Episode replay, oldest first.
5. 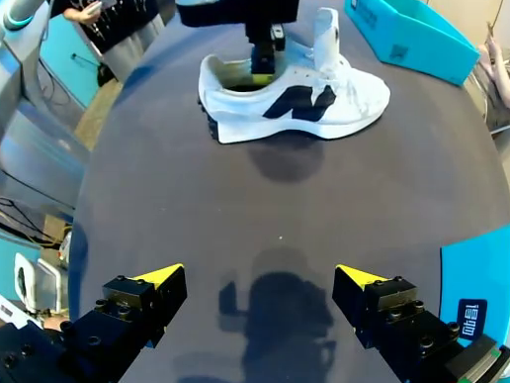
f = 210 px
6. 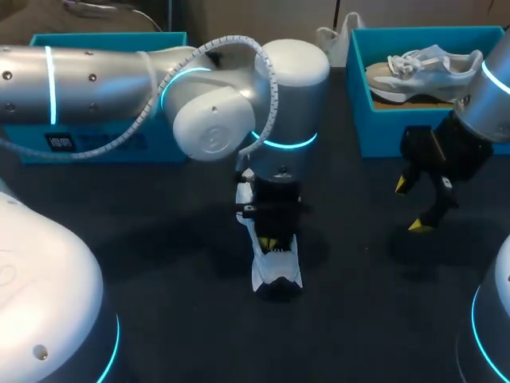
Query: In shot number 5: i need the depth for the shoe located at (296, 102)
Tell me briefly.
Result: The depth of the shoe located at (296, 102) is 23.5 centimetres.
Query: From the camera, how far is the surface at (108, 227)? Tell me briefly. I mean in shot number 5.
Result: The depth of the surface at (108, 227) is 28.2 centimetres.
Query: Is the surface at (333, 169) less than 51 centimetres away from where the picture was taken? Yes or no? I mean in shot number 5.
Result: yes
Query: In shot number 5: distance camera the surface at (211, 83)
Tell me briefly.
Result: The surface at (211, 83) has a depth from the camera of 21.8 centimetres.
